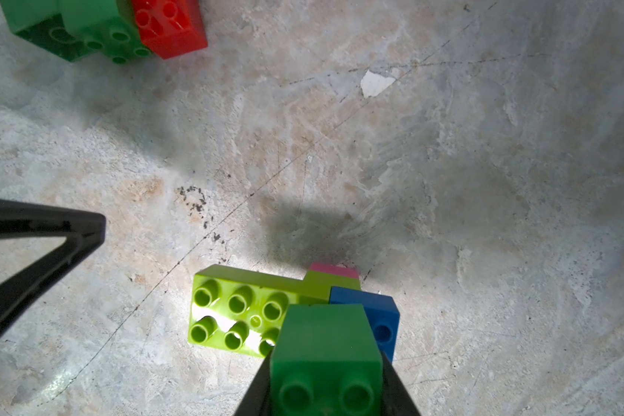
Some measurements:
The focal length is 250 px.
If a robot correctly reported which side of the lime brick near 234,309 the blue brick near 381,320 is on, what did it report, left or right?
right
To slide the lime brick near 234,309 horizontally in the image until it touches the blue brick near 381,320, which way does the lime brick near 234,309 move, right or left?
right
